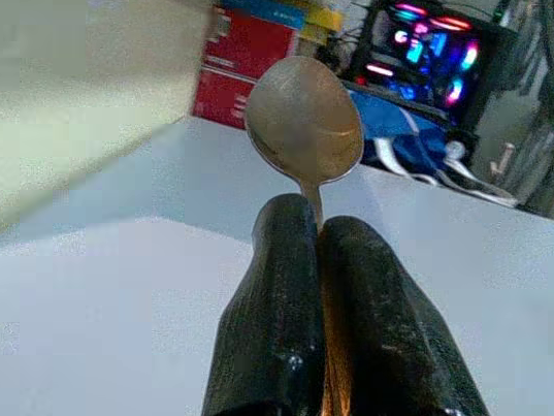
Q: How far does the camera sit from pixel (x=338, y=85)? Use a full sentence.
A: The camera is separated from pixel (x=338, y=85) by 138 mm.
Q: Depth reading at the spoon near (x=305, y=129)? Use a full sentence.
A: Seen from the camera, the spoon near (x=305, y=129) lies at a depth of 130 mm.
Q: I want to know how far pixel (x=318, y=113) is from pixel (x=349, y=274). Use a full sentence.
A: The actual distance between pixel (x=318, y=113) and pixel (x=349, y=274) is close to 74 mm.
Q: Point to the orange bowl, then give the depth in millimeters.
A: I can't see the orange bowl here.
